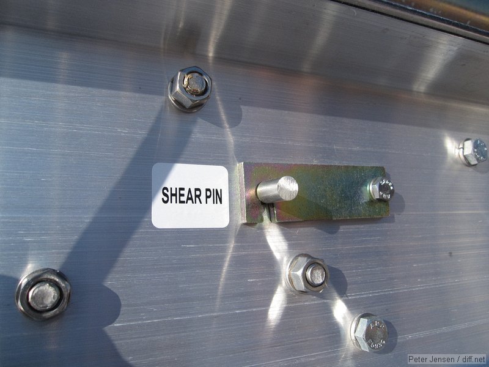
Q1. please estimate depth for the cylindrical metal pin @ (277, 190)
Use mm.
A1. Roughly 274 millimetres.

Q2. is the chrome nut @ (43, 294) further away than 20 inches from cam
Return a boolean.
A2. False

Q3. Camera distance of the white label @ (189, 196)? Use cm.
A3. Roughly 28.4 centimetres.

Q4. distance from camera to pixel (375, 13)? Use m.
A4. Roughly 0.276 metres.

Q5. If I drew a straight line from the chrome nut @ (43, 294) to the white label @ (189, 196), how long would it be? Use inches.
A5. Roughly 3.4 inches.

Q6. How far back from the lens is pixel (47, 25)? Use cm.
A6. Roughly 26.5 centimetres.

